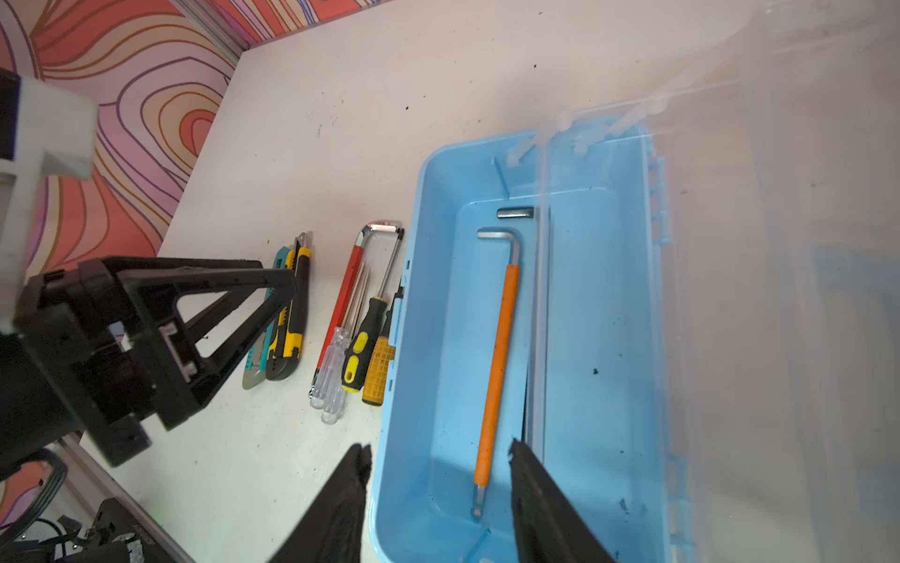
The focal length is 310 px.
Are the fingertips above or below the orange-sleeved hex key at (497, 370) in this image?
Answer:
The fingertips appear below the orange-sleeved hex key at (497, 370) in the image.
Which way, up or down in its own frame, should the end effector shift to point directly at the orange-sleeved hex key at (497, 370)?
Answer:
To aim directly at the orange-sleeved hex key at (497, 370), the end effector must shift, in its own frame, down.
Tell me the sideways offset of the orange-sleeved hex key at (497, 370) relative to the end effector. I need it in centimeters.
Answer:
Compared with the fingertips, the orange-sleeved hex key at (497, 370) sits off to the side by 5.3 centimeters right.
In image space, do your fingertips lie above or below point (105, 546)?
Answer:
In the photo, the fingertips are above point (105, 546).
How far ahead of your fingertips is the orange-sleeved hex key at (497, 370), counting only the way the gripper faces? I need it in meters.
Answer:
In the pointing direction, the distance still to close between the jaws and the orange-sleeved hex key at (497, 370) is 0.127 meters.
